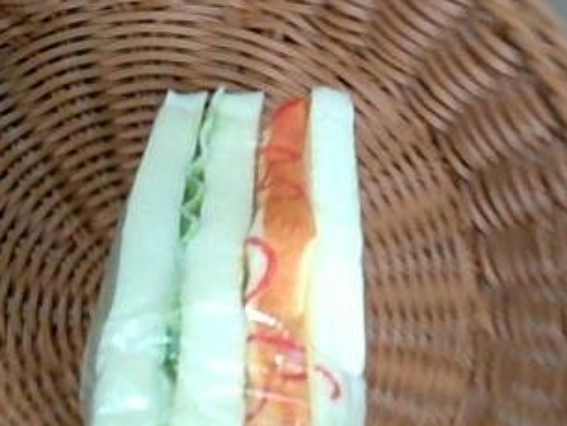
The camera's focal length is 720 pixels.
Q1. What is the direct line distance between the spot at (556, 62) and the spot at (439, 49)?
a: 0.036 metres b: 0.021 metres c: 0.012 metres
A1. a

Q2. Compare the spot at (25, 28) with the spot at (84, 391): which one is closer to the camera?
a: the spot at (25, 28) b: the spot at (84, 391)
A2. b

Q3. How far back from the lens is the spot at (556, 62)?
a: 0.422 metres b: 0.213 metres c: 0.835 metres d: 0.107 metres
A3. b

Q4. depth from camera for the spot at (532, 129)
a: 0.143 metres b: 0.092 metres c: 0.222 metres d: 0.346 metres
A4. c

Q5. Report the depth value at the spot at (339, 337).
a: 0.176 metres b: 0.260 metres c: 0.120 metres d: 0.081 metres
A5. c

